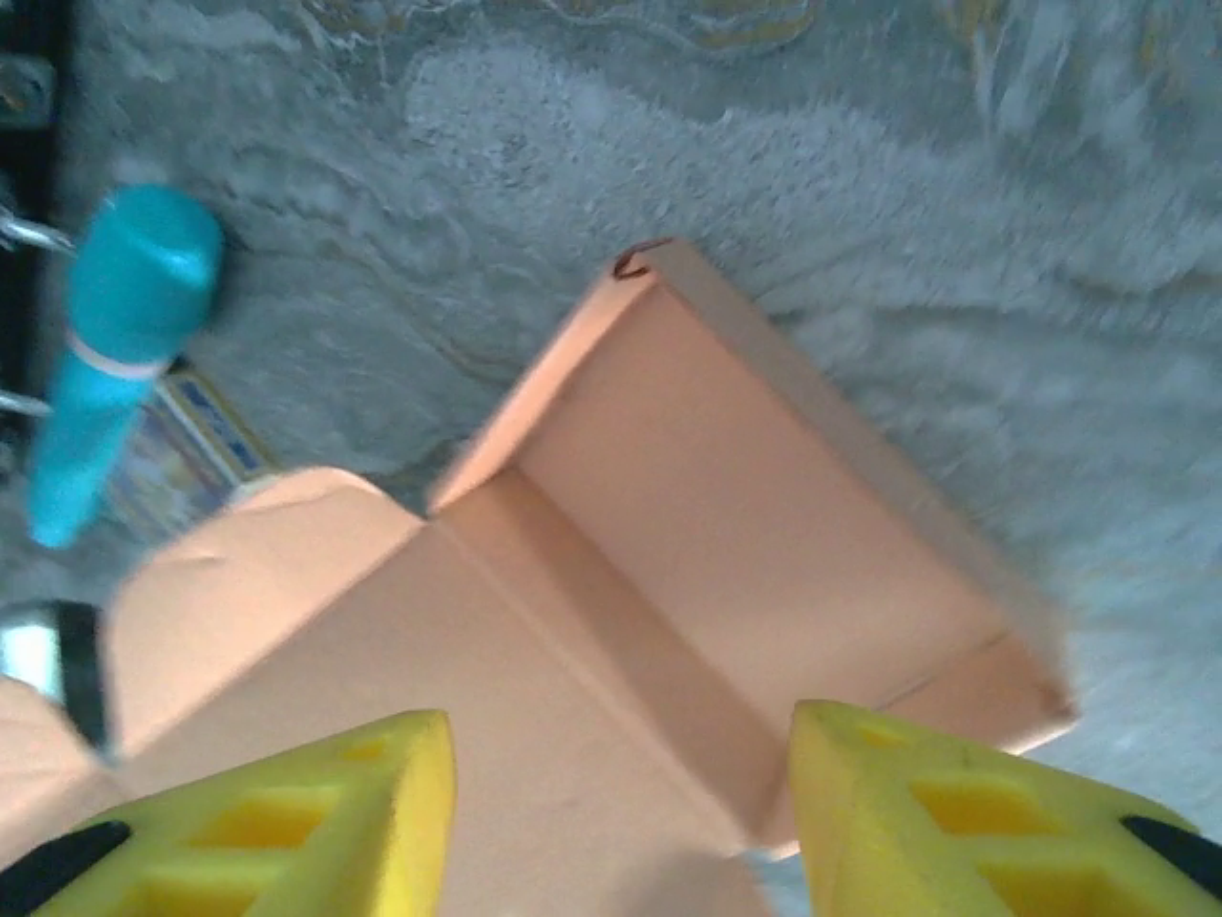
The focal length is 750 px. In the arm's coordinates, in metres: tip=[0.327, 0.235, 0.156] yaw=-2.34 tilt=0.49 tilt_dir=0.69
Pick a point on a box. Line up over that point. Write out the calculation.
Box: pixel (676, 545)
Spot straight below the gripper: (851, 414)
Offset right in the image: about -0.050 m
Offset up in the image: about -0.052 m
Image right, in the arm's axes = (cos(yaw), sin(yaw)) = (cos(-2.34), sin(-2.34)) = (-0.696, -0.718)
Image up, in the arm's axes = (-sin(yaw), cos(yaw)) = (0.718, -0.696)
Move = offset right * image right + offset up * image up = -0.050 * (-0.696, -0.718) + (-0.052) * (0.718, -0.696) = (-0.003, 0.072) m
Target = tip + move = (0.327, 0.235) + (-0.003, 0.072) = (0.324, 0.307) m
Length of the move = sqrt((-0.003)^2 + 0.072^2) = 0.072 m
Lined up before moving (within 0.02 m)? 0.072 >= 0.02, so no
